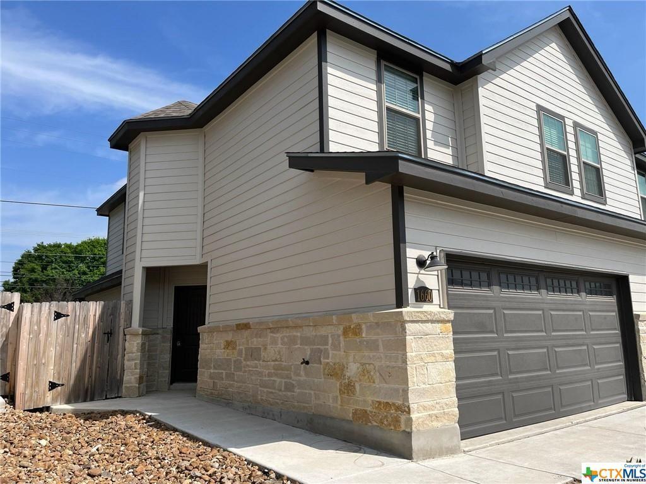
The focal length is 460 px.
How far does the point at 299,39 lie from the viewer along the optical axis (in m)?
7.41

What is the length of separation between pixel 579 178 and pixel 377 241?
6.13 meters

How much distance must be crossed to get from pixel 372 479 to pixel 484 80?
279 inches

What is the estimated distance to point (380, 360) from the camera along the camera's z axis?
17.7 ft

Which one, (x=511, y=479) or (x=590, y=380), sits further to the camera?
(x=590, y=380)

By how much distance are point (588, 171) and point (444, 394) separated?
719 centimetres

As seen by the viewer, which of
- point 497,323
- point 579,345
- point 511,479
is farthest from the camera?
point 579,345

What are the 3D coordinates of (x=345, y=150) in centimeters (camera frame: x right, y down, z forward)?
(33, -136, 690)

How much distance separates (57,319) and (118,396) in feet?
6.67

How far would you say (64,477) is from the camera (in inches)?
188

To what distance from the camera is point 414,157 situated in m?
5.20

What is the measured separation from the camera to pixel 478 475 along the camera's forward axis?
4.46m

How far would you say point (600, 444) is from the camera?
5688 mm

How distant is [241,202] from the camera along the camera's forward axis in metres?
8.90

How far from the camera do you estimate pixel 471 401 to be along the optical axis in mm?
6055

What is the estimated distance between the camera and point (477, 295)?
6465 mm

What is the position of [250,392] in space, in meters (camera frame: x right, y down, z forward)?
(-1.23, 2.56, 7.88)

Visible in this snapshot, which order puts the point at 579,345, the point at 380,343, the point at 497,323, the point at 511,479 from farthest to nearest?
the point at 579,345
the point at 497,323
the point at 380,343
the point at 511,479

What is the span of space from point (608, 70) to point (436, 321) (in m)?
9.00

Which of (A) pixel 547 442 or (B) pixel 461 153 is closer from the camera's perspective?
(A) pixel 547 442

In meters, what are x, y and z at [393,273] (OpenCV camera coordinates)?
(0.84, 0.37, 5.52)

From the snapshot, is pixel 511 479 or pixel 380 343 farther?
pixel 380 343

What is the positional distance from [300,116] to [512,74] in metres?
4.49
